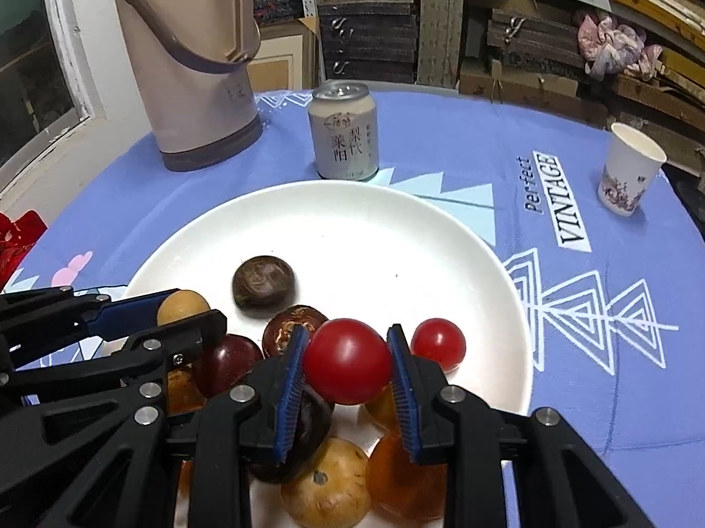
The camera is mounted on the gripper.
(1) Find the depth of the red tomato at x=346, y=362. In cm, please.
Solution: around 9.8 centimeters
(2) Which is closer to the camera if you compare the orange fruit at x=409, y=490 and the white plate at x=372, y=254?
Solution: the orange fruit
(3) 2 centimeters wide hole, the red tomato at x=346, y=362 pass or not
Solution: no
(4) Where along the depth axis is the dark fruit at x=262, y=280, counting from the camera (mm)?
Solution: around 191 millimeters
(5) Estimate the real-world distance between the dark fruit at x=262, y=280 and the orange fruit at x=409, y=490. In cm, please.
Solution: around 14.3 centimeters
